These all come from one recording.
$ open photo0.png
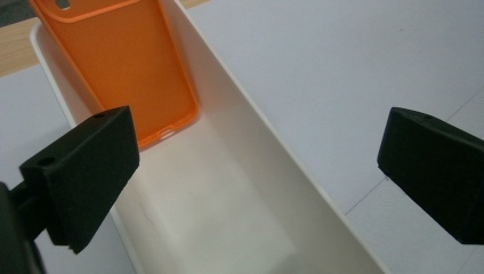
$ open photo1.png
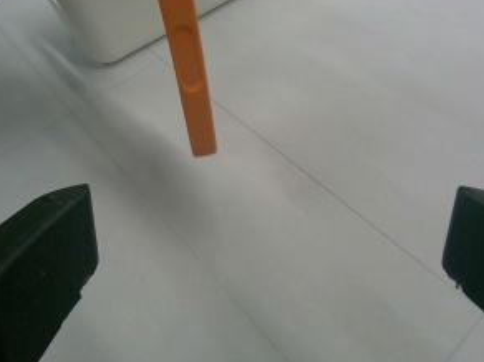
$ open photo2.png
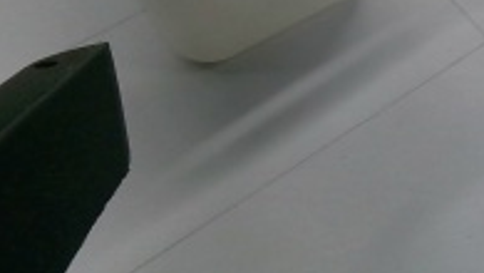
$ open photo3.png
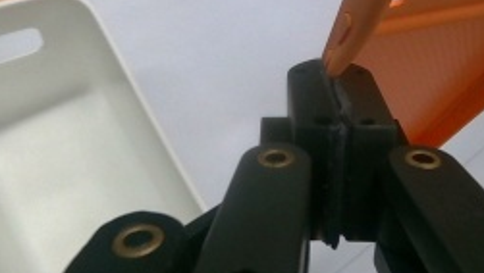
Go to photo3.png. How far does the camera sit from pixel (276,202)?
approx. 68 millimeters

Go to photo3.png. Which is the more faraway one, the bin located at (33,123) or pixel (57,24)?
the bin located at (33,123)

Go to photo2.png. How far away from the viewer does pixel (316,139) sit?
approx. 197 millimeters

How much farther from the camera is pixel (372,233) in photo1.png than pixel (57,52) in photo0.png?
52 millimeters

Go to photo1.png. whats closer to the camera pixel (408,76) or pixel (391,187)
pixel (391,187)

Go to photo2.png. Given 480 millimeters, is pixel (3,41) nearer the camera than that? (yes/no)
yes

